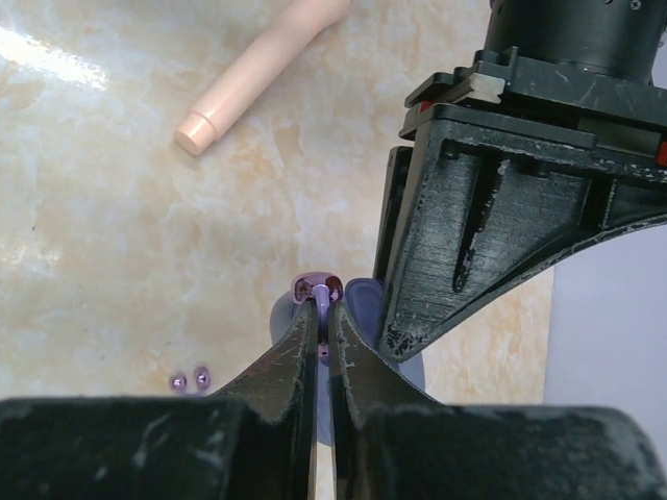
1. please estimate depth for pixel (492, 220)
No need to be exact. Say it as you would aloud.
One hundred forty-eight millimetres
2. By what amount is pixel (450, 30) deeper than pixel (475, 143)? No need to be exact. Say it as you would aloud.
Four hundred twenty-nine millimetres
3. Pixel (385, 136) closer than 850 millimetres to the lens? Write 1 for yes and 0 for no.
1
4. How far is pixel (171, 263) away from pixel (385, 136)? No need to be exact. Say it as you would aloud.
Two hundred sixty-two millimetres
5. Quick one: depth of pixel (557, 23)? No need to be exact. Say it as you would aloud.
One hundred forty millimetres
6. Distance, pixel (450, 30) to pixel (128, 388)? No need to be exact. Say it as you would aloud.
Five hundred thirty-one millimetres
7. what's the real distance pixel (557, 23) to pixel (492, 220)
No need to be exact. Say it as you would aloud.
Sixty-four millimetres
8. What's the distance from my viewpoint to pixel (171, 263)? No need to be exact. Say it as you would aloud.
Three hundred fifty millimetres
